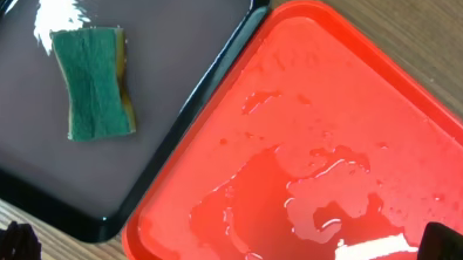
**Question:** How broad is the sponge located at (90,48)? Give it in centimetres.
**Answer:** It measures about 4.4 centimetres.

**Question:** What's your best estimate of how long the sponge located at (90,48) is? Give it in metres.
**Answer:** around 0.089 metres

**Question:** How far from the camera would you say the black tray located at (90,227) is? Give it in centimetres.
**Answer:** 33.5 centimetres.

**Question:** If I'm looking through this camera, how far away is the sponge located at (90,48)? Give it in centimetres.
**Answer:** 30.4 centimetres from the camera.

